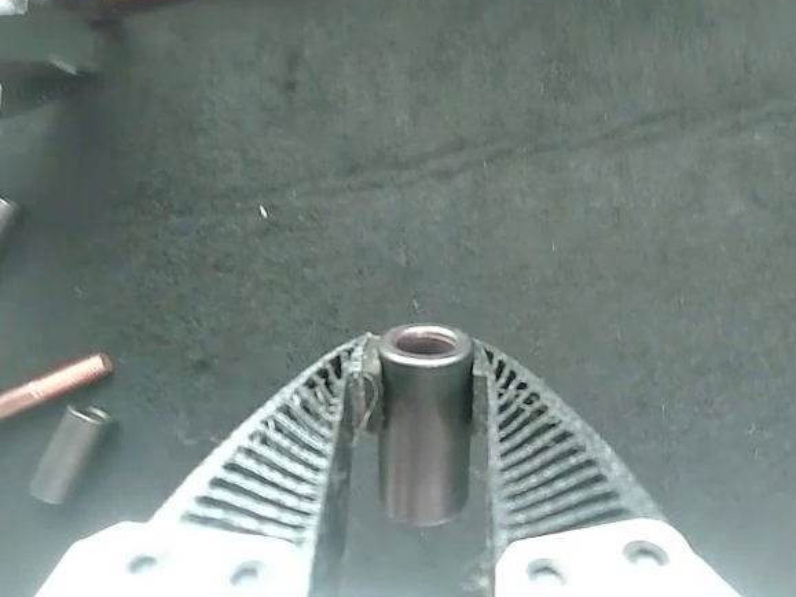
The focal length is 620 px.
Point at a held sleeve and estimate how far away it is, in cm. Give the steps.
Location: (424, 433)
Opposite edges: (427, 325), (427, 526)
Span in pixels = 526 - 325 = 201 px
Physical span: about 4.2 cm
Distance from the camera = focal length * physical span / span in pixels = 620 * 4.2 / 201 = 13.0 cm
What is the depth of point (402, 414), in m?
0.124
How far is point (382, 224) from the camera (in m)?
0.249
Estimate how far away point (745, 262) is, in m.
0.224
